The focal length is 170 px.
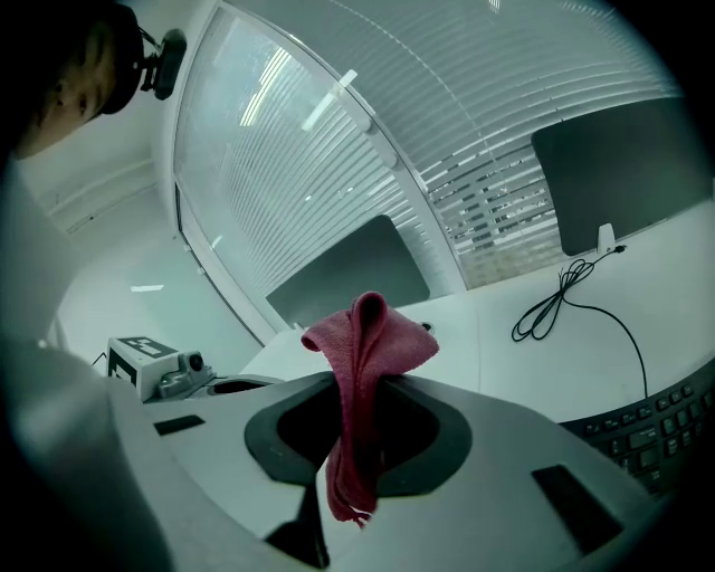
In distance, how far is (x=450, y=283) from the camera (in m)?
0.380

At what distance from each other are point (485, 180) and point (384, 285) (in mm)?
331

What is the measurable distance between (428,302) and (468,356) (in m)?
0.212

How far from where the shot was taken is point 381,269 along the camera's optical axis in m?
0.421

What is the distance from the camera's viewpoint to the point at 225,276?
1430mm

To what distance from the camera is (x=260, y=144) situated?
417 millimetres

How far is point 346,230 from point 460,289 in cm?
34.3

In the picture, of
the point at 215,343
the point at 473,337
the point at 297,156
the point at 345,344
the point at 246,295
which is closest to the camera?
the point at 345,344

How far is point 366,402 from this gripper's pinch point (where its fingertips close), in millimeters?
26

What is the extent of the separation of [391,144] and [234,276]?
4.013 feet

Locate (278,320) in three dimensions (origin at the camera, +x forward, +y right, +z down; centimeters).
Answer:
(101.3, -52.1, 21.2)

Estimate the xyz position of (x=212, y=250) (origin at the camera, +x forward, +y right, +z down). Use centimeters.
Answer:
(99.5, -107.9, -26.7)

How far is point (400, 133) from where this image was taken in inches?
10.68

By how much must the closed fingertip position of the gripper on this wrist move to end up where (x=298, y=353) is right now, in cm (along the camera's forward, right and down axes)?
(52.5, -23.8, 21.4)

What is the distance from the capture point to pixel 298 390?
72 mm

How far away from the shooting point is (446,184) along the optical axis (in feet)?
0.954

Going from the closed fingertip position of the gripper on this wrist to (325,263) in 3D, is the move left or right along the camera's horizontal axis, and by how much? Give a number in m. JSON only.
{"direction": "left", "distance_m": 0.094}

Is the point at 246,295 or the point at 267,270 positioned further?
the point at 246,295

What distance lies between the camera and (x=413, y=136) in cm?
26.5

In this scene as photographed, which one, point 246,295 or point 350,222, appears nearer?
point 350,222

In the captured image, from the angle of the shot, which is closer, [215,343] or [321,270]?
[321,270]

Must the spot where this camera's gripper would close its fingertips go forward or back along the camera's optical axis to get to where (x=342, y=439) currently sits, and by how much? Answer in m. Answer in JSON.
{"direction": "back", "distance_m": 0.021}

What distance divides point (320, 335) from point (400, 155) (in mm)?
369

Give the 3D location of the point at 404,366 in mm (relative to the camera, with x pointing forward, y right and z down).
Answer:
(95, 27, 48)

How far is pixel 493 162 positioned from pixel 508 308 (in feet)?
0.904

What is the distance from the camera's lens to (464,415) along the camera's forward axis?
4.7 cm

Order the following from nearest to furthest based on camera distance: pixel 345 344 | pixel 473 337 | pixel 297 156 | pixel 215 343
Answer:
pixel 345 344
pixel 473 337
pixel 297 156
pixel 215 343
